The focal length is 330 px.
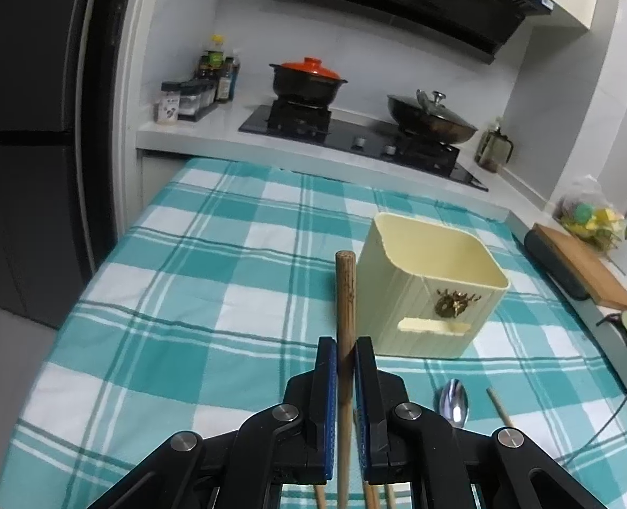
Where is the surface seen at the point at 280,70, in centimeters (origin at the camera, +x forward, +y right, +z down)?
(85.8, -10.6, -53.4)

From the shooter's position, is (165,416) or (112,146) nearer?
(165,416)

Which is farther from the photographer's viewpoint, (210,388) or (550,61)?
(550,61)

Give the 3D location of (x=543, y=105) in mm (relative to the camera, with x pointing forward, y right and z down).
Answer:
(926, 847, -572)

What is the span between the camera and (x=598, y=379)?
381mm

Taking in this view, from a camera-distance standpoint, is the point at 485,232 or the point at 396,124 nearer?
the point at 485,232

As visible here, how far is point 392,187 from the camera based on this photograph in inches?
30.91

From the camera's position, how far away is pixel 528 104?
101.6cm

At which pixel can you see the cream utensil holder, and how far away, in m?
(433, 294), 0.316 m

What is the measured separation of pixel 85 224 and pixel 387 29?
3.952 ft

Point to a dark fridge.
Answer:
(13, 123)

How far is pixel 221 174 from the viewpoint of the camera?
0.679 meters

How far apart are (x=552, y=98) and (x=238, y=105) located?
1.151 m

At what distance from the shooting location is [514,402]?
0.334m

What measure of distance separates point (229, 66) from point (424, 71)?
743mm

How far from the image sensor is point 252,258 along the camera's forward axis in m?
0.469

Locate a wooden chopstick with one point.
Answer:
[346,305]

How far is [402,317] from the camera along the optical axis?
33.3 cm

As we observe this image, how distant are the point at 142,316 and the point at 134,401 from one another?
0.109 m

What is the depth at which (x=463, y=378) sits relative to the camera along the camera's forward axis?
0.359 meters
